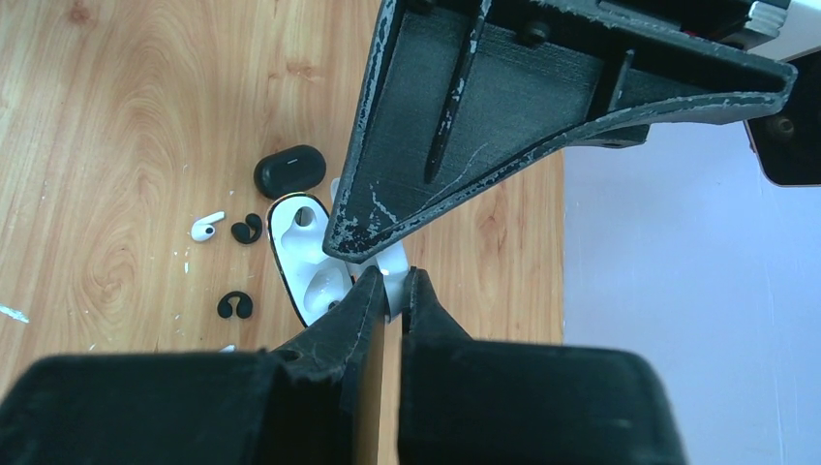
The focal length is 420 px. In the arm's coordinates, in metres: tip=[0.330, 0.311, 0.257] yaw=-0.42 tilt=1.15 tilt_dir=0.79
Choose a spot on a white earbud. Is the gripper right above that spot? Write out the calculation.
White earbud: at (203, 230)
Spot straight below the gripper: (217, 287)
Error right in the image: about -0.015 m
Error up in the image: about 0.045 m
Image right, in the arm's axes = (cos(yaw), sin(yaw)) = (cos(-0.42), sin(-0.42)) = (0.913, -0.408)
Image up, in the arm's axes = (-sin(yaw), cos(yaw)) = (0.408, 0.913)
Move = error right * image right + error up * image up = -0.015 * (0.913, -0.408) + 0.045 * (0.408, 0.913) = (0.005, 0.047) m
Goal = tip + move = (0.330, 0.311) + (0.005, 0.047) = (0.335, 0.358) m
Length of the move = sqrt(0.005^2 + 0.047^2) = 0.047 m
Lined up (within 0.02 m)? 0.047 >= 0.02, so no
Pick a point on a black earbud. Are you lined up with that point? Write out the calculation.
Black earbud: at (246, 304)
Spot straight below the gripper: (217, 287)
Error right in the image: about 0.020 m
Error up in the image: about -0.014 m
Image right, in the arm's axes = (cos(yaw), sin(yaw)) = (cos(-0.42), sin(-0.42)) = (0.913, -0.408)
Image up, in the arm's axes = (-sin(yaw), cos(yaw)) = (0.408, 0.913)
Move = error right * image right + error up * image up = 0.020 * (0.913, -0.408) + (-0.014) * (0.408, 0.913) = (0.013, -0.021) m
Goal = tip + move = (0.330, 0.311) + (0.013, -0.021) = (0.343, 0.290) m
Length of the move = sqrt(0.013^2 + (-0.021)^2) = 0.025 m
Lined up (within 0.02 m)? 0.025 >= 0.02, so no
